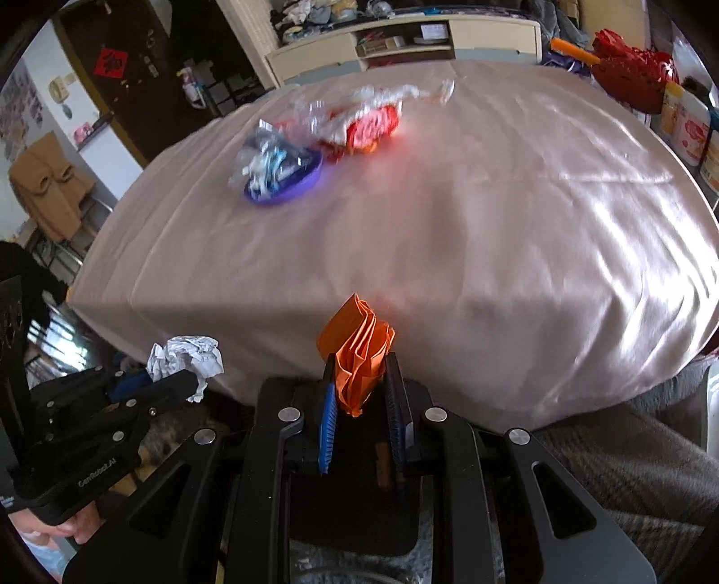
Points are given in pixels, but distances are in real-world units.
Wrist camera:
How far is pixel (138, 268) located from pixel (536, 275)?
0.371 m
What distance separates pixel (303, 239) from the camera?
0.182 m
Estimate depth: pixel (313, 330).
0.176 m
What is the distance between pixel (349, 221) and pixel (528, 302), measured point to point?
0.120 m
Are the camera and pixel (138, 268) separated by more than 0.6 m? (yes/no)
no
